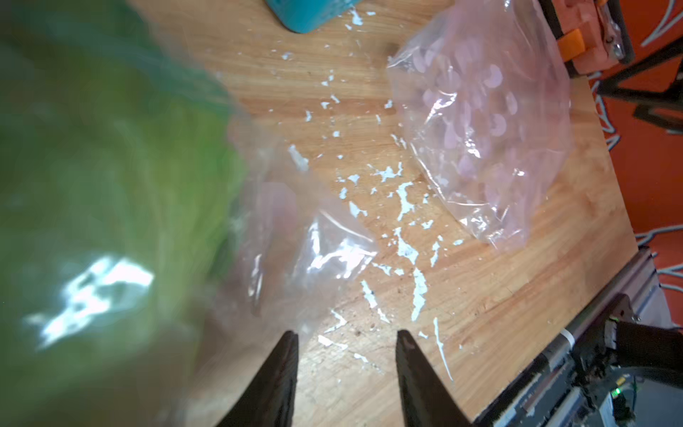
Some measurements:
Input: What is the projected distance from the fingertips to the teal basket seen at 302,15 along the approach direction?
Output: 5.5 in.
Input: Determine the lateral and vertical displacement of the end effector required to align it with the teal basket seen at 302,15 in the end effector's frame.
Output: 1.2 in left, 4.9 in up.
